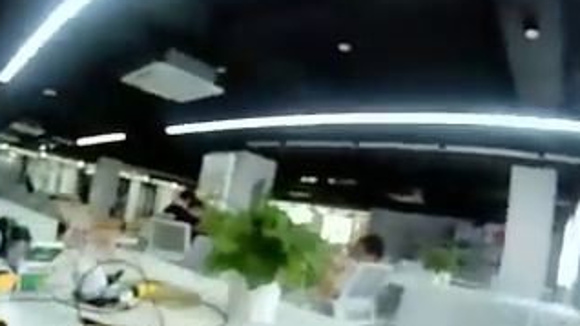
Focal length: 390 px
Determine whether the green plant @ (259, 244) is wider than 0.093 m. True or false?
True.
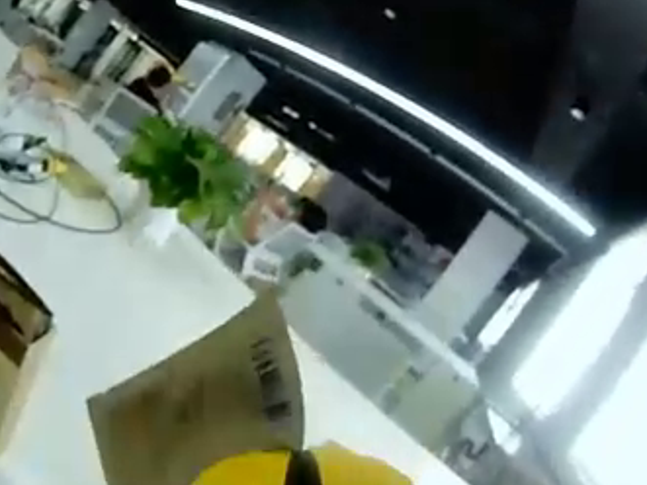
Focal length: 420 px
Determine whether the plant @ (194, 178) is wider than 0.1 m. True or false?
True.
